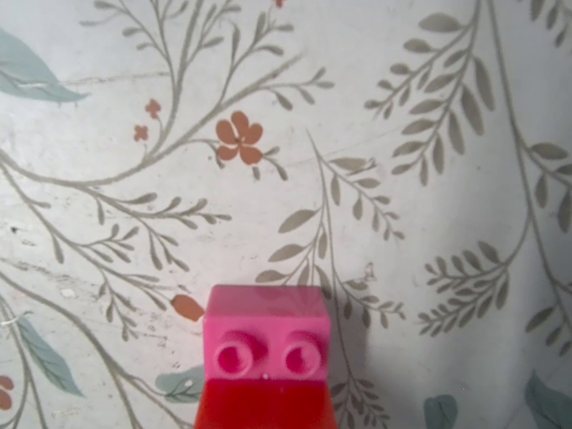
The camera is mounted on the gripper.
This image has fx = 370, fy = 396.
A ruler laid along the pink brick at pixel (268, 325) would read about 3.2 cm.
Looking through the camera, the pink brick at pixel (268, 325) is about 9.4 cm away.
